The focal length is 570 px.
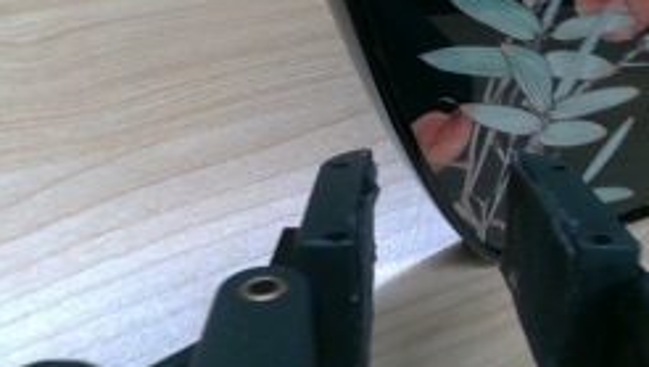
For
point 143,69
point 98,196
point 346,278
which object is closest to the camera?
point 346,278

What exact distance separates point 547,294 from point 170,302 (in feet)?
0.273

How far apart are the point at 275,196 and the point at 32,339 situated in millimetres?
60

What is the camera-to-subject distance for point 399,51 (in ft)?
0.239

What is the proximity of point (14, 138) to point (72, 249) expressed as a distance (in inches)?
1.47

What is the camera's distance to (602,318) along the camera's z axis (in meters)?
0.070

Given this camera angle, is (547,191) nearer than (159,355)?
Yes

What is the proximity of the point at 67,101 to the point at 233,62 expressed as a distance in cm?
4.6

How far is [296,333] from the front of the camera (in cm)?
6.4

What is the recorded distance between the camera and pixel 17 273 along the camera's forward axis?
0.425 feet

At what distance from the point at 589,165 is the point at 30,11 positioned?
0.539 feet

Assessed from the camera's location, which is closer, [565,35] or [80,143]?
[565,35]

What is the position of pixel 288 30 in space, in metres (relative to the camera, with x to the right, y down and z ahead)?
(-0.011, -0.050, 0.188)

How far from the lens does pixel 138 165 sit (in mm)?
150

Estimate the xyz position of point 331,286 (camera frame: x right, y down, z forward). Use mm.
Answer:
(1, 14, 76)

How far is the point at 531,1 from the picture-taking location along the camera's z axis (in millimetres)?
73

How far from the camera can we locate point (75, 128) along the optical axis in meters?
0.155

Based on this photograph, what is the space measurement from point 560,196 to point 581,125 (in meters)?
0.023

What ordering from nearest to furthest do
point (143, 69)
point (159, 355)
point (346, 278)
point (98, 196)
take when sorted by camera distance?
point (346, 278), point (159, 355), point (98, 196), point (143, 69)

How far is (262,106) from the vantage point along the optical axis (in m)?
0.166

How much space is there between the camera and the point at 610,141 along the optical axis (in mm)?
104

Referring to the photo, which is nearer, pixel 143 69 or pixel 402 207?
pixel 402 207

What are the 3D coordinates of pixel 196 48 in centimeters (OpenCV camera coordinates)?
(-3.8, -4.1, 17.8)
